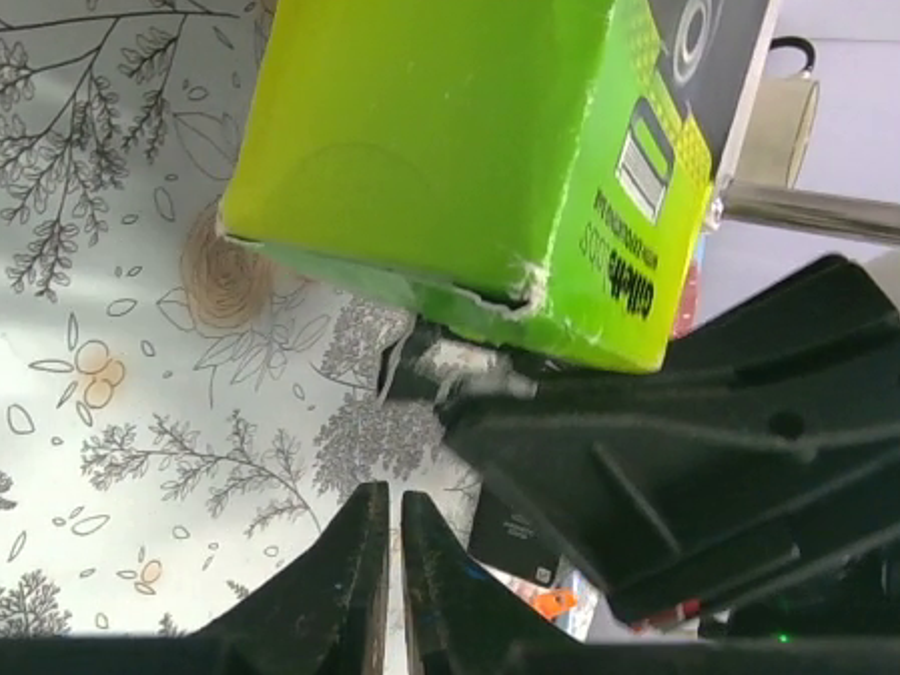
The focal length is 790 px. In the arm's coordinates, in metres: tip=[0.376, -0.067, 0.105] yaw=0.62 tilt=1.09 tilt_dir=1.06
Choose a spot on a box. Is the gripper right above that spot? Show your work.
Box: at (494, 107)
Spot straight below the gripper: (77, 396)
Offset right in the image ~ -0.010 m, ignoring height (the point only appears right of the landing spot because of the viewpoint)
Offset up in the image ~ 0.074 m
Image right, in the arm's axes = (cos(yaw), sin(yaw)) = (cos(0.62), sin(0.62)) = (0.814, 0.581)
Image up, in the arm's axes = (-sin(yaw), cos(yaw)) = (-0.581, 0.814)
Move = offset right * image right + offset up * image up = -0.010 * (0.814, 0.581) + 0.074 * (-0.581, 0.814) = (-0.051, 0.054) m
Target = tip + move = (0.376, -0.067) + (-0.051, 0.054) = (0.325, -0.013) m
Length of the move = sqrt((-0.051)**2 + 0.054**2) = 0.074 m
Lined up (within 0.02 m)? 0.074 >= 0.02, so no
